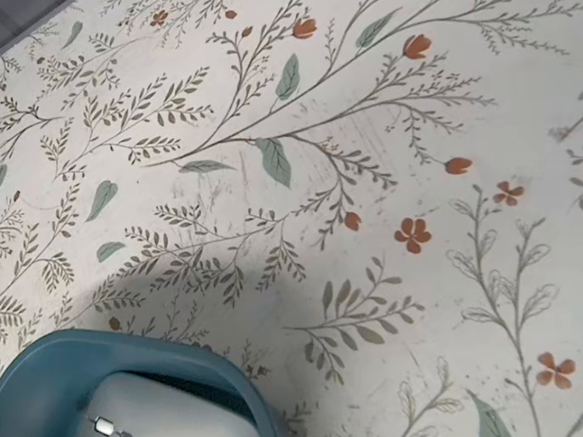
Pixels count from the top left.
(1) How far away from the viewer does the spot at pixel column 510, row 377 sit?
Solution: 26.3 centimeters
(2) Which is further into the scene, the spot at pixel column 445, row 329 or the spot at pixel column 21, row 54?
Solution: the spot at pixel column 21, row 54
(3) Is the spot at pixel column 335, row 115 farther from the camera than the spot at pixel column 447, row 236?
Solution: yes
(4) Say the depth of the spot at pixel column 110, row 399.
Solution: 30.0 centimeters
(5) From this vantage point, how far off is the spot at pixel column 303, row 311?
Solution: 30.6 centimeters
